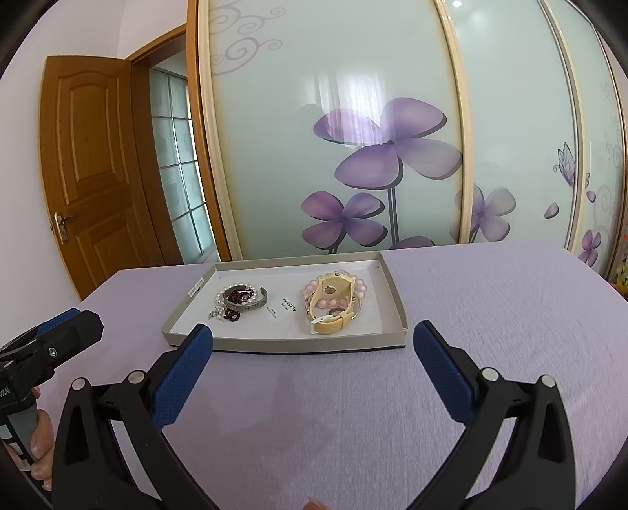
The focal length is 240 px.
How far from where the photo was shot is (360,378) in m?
0.208

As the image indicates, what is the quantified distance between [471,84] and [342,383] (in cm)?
93.3

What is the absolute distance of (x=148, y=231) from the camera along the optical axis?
1461 millimetres

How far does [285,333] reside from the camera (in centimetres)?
28.1

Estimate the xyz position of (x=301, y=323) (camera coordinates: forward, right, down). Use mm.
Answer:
(294, -15, 85)

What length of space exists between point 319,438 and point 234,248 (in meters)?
0.755

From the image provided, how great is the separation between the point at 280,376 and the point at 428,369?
0.569ft

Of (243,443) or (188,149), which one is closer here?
(243,443)

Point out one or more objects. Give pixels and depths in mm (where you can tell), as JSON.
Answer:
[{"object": "small printed label", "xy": [289, 305], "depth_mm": 330}, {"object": "shallow grey tray", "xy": [283, 346], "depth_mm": 239}, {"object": "purple tabletop", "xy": [491, 314], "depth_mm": 245}, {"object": "pink bead bracelet", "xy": [328, 302]}]

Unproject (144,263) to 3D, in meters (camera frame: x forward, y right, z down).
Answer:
(1.410, -1.193, 0.062)

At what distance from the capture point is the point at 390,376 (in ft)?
0.666

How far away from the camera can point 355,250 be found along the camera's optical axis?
0.821m

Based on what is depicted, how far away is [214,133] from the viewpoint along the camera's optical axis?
26.13 inches

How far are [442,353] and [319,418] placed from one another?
0.477 ft

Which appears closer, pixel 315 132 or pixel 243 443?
pixel 243 443

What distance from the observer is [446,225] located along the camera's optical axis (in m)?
0.753

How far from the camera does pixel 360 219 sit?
772 millimetres

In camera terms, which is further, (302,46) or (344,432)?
(302,46)
